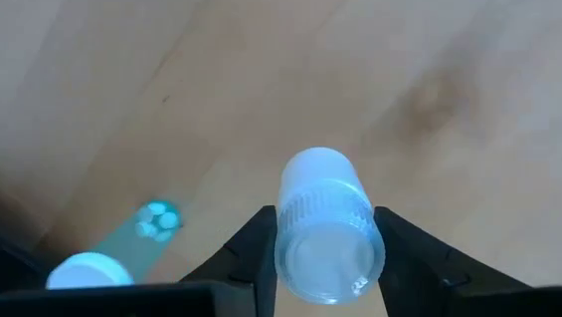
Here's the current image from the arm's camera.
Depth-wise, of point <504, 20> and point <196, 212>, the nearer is point <504, 20>.
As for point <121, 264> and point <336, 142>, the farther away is point <336, 142>.
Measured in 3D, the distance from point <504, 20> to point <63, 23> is 19.9 cm.
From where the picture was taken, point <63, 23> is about 15.3 cm away.
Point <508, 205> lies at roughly 16.0 cm from the camera.
